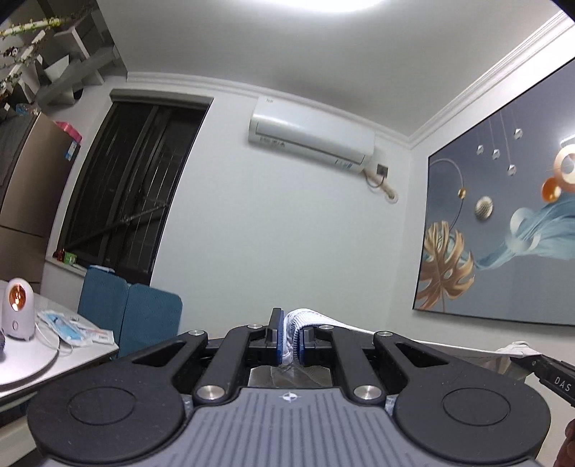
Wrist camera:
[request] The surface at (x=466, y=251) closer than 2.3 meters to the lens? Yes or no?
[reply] Yes
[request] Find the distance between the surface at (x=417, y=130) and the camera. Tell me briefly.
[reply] Along the camera's viewing axis, the surface at (x=417, y=130) is 1.7 meters out.
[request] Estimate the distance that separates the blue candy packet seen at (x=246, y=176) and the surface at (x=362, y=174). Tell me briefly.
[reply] I can't answer that: there isn't a blue candy packet in the photo.
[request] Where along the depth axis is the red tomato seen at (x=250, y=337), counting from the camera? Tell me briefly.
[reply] I can't see the red tomato here.
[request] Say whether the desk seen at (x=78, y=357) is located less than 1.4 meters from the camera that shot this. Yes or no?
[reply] Yes
